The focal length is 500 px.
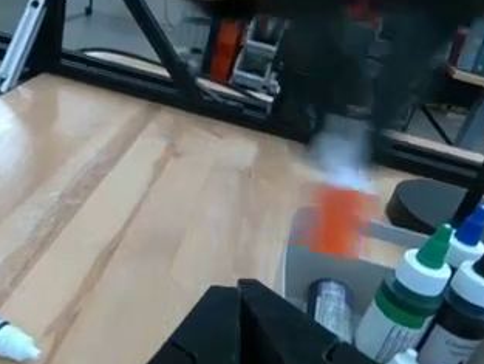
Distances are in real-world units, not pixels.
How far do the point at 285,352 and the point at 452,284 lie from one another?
0.262 meters

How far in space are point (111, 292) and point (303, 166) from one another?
1.153 ft

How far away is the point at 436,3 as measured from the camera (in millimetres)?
166

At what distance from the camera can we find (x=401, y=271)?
0.982 feet

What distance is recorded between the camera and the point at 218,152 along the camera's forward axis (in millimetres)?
611

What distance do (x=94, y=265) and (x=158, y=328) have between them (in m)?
0.075

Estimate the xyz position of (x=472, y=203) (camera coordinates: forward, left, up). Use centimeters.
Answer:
(54.9, -23.8, -2.4)

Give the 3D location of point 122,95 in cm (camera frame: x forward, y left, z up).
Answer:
(70.2, 17.0, 12.2)

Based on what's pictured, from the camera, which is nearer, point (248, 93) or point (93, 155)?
point (93, 155)

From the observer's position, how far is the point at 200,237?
43.6 centimetres

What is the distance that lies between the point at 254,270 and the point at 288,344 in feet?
1.129

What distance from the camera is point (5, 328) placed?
0.269 metres

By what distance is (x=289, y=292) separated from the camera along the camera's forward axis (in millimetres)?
369

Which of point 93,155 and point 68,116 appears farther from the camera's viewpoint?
point 68,116

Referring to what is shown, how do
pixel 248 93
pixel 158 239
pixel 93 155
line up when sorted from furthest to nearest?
pixel 248 93 > pixel 93 155 > pixel 158 239

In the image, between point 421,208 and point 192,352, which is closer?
point 192,352

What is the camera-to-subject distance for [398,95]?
17.4cm

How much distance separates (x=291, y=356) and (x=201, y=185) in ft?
1.494

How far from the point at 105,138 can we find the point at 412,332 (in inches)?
15.32

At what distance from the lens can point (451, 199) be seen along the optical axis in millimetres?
597

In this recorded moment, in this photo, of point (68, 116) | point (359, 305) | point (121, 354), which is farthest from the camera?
point (68, 116)

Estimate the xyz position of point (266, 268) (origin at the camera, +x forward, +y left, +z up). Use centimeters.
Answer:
(42.2, -2.0, -7.3)

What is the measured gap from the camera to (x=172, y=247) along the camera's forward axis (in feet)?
1.353
